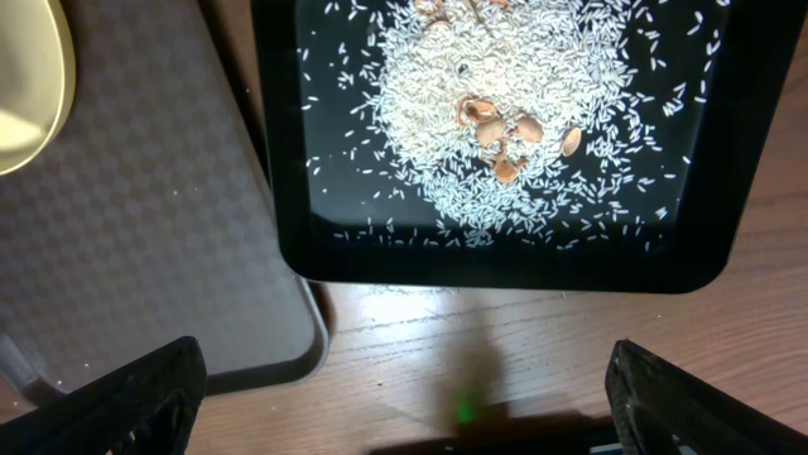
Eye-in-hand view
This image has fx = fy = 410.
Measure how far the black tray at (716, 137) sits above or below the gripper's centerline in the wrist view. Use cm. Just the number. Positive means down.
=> -1.9
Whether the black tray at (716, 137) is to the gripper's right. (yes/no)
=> yes
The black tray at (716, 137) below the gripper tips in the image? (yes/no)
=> no
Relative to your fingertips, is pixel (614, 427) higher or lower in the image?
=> lower
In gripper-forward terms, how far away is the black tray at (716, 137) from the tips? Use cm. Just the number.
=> 17.2
